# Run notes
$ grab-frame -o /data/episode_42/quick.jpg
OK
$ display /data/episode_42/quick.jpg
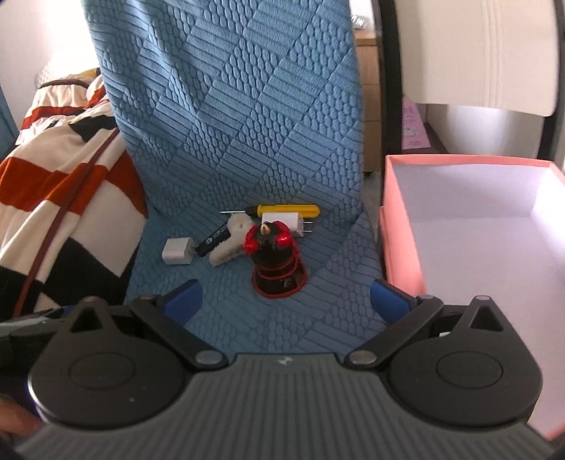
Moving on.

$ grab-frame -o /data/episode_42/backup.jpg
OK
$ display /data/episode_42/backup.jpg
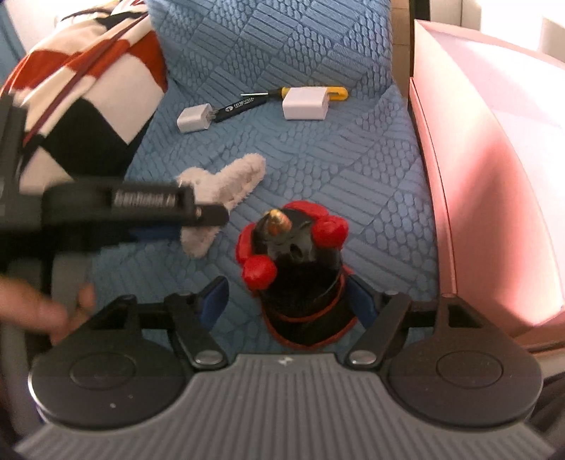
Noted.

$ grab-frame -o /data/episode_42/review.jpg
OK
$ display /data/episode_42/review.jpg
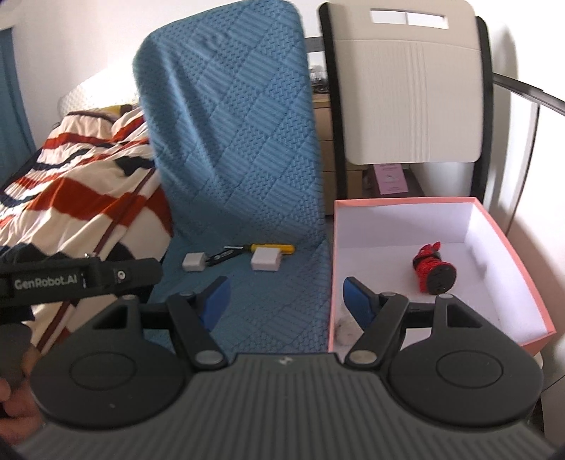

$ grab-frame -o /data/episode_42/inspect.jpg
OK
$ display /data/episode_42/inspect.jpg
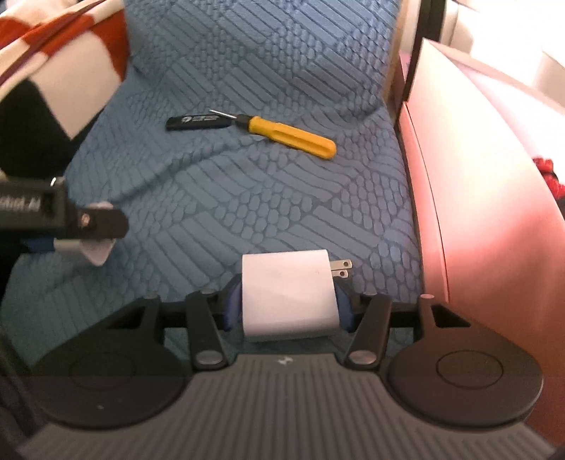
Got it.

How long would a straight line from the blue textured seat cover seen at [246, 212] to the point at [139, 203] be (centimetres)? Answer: 10.2 cm.
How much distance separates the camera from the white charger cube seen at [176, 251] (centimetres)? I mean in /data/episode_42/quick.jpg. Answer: 38.4 cm.
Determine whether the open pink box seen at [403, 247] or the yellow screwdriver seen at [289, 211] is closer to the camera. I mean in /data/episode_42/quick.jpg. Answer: The open pink box.
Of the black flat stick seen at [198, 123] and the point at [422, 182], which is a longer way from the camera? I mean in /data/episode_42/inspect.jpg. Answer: The black flat stick seen at [198, 123].
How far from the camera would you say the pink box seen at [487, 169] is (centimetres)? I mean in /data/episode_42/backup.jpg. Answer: 10.1 cm.
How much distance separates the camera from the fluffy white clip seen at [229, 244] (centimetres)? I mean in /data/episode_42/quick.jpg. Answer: 36.6 cm.
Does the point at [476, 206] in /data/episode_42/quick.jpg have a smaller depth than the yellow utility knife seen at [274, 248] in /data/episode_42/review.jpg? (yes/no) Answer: Yes.
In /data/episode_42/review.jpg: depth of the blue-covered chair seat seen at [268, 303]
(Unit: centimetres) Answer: 46.3 cm.
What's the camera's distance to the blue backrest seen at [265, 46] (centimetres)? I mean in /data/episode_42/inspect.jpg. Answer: 26.4 cm.
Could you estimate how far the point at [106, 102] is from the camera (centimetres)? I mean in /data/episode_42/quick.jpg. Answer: 48.7 cm.
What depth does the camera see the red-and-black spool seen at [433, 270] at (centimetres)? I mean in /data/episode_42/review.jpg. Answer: 38.5 cm.
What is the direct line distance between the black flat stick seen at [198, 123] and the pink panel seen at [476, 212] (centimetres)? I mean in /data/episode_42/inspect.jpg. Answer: 28.9 cm.
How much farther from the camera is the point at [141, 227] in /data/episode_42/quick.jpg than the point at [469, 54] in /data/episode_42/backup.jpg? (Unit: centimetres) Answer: 17.9 cm.
